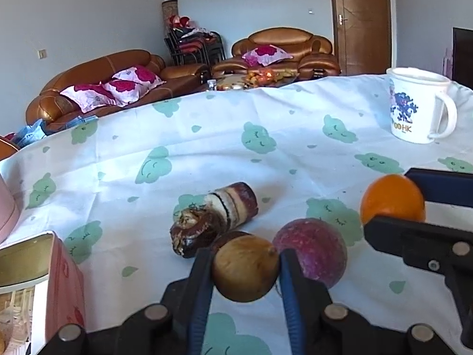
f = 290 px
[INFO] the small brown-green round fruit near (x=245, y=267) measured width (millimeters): 26
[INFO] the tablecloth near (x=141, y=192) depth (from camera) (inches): 12.6
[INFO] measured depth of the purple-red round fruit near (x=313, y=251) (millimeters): 163
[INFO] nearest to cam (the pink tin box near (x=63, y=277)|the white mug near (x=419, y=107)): pink tin box
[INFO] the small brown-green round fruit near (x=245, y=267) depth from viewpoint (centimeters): 10.3
